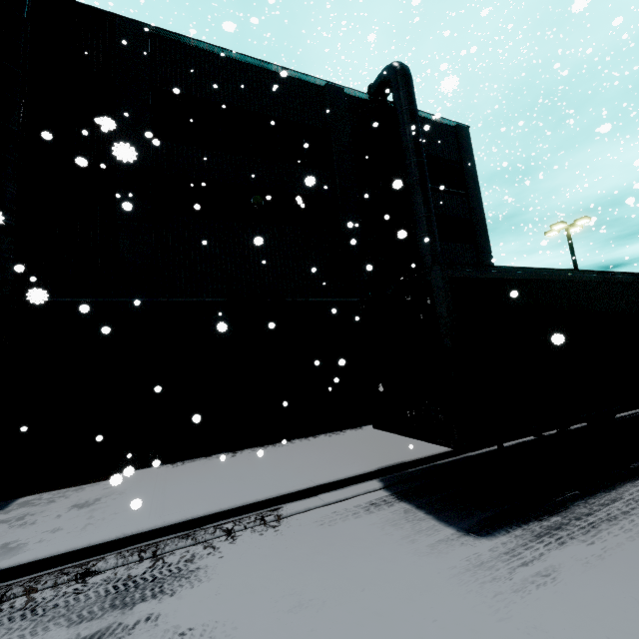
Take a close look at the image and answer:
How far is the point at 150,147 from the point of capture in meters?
10.7

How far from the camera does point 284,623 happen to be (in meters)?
3.30

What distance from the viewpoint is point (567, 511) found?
4996 millimetres

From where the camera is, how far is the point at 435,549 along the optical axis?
4328 mm

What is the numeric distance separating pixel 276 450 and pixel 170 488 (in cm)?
320

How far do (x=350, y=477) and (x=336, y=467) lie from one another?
701 mm

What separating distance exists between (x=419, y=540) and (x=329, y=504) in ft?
6.41

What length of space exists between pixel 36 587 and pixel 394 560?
4.77m

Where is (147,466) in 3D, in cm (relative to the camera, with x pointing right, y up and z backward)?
(-489, -418, -906)

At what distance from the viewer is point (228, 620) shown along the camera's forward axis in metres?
3.42

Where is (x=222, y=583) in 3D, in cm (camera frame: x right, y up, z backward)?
(-124, -335, -405)

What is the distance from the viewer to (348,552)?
4.45 m

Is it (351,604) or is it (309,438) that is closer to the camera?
(351,604)

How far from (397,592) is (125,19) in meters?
17.2

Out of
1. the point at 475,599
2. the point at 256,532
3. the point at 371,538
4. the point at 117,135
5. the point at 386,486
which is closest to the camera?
the point at 475,599

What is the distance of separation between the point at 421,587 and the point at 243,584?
7.07 ft

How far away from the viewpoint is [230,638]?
3.18 m

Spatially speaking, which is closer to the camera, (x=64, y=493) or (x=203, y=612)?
(x=203, y=612)

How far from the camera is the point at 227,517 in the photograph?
567cm

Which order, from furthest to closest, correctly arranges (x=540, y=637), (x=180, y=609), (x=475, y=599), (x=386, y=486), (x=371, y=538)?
(x=386, y=486)
(x=371, y=538)
(x=180, y=609)
(x=475, y=599)
(x=540, y=637)

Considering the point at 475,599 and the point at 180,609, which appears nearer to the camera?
the point at 475,599

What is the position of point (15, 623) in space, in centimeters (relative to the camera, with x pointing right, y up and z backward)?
(-351, -351, -369)

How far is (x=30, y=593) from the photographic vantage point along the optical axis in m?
4.22
